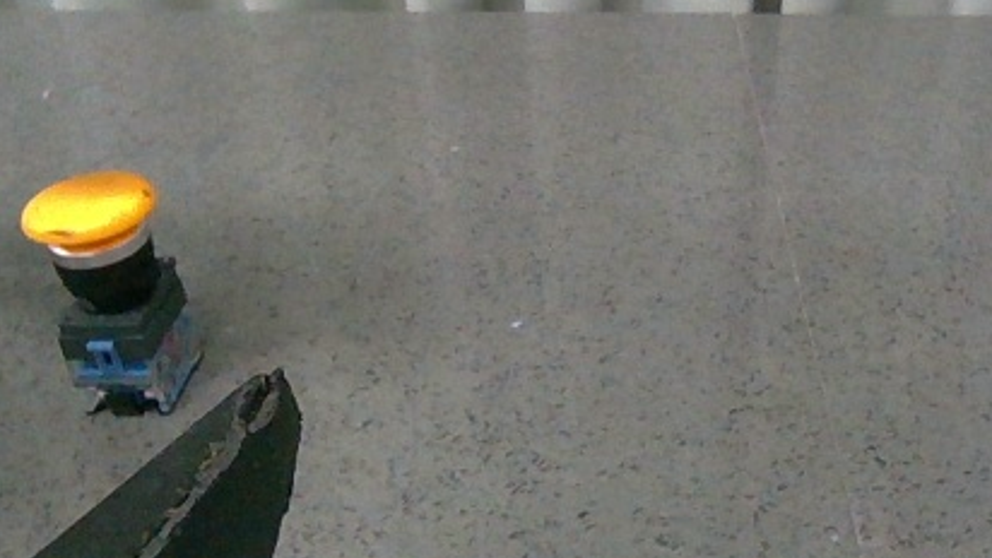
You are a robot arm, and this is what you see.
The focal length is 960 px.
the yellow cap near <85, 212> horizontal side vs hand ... left
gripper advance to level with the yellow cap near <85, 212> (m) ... 0.172
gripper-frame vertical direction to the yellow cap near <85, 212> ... down
